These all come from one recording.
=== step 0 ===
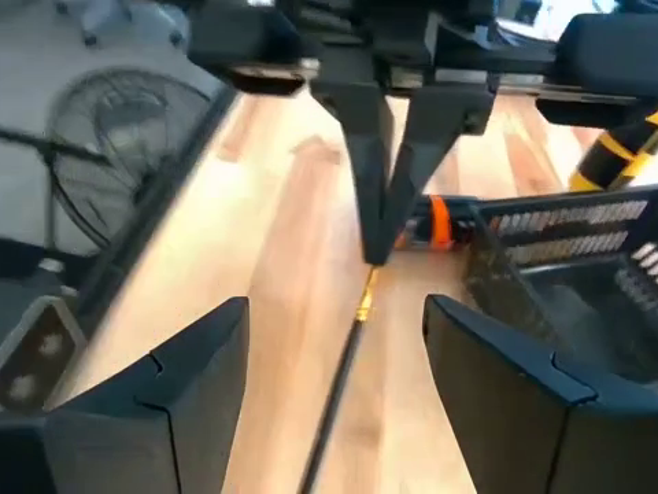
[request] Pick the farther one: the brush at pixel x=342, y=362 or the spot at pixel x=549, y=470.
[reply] brush at pixel x=342, y=362
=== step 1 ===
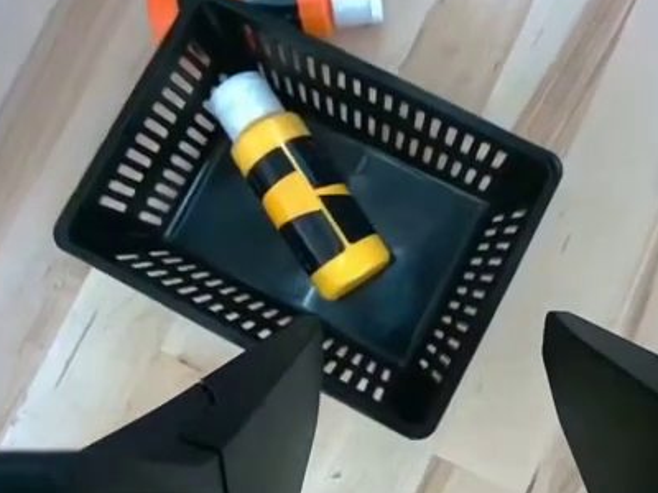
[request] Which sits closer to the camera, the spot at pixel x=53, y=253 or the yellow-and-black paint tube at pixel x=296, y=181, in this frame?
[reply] yellow-and-black paint tube at pixel x=296, y=181
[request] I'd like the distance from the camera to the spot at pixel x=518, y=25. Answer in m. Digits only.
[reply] 0.246
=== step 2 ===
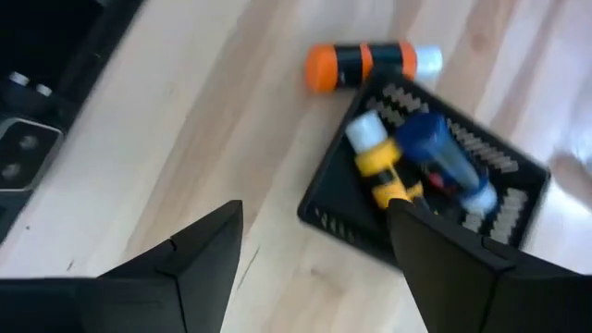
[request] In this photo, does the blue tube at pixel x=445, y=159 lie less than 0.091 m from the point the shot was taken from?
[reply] no
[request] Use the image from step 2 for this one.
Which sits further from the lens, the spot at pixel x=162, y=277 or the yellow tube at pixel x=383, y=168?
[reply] yellow tube at pixel x=383, y=168
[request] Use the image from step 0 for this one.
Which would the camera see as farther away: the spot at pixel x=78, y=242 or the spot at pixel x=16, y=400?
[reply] spot at pixel x=78, y=242
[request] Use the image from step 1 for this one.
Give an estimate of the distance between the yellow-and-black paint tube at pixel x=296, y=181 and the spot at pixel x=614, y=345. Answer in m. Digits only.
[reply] 0.151
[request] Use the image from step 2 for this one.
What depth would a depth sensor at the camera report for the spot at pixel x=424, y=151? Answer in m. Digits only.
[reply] 0.200
